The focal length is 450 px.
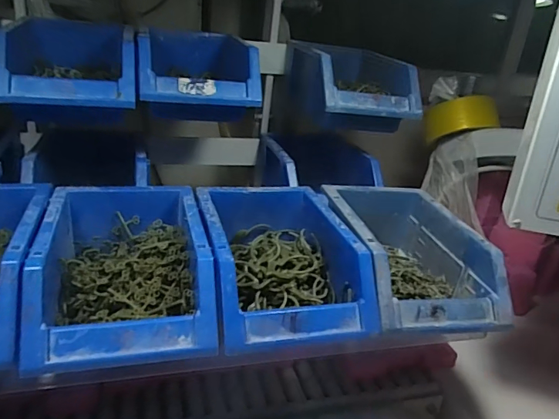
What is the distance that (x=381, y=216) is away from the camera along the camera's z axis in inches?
19.74

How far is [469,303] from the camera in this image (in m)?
0.371

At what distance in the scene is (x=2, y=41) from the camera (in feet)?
1.339

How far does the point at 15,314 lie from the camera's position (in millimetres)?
282

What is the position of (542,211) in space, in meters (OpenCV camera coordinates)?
(0.219, 0.002, 0.377)

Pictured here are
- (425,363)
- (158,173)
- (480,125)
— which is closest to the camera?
(425,363)

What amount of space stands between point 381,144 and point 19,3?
2.526 ft

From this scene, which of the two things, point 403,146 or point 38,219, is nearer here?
point 38,219

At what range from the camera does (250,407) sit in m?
0.434

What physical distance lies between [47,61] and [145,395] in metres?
0.375

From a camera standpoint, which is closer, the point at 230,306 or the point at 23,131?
the point at 230,306

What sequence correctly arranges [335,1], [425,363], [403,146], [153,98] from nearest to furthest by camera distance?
[153,98] < [425,363] < [335,1] < [403,146]

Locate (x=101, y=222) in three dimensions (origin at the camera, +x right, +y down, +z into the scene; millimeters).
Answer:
(-168, 12, 420)

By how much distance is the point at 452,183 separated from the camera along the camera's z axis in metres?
0.626

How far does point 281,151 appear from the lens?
57.3 cm

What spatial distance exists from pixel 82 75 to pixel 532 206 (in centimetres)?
45.8

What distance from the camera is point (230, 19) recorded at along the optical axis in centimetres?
89.2

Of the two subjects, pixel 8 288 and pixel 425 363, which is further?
pixel 425 363

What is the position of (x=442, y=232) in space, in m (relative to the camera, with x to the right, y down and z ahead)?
(0.164, 0.024, 0.456)

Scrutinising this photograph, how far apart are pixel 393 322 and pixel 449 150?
14.67 inches

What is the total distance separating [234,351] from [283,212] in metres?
0.189

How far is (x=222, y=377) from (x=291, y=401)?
7.7 centimetres

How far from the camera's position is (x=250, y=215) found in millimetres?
465
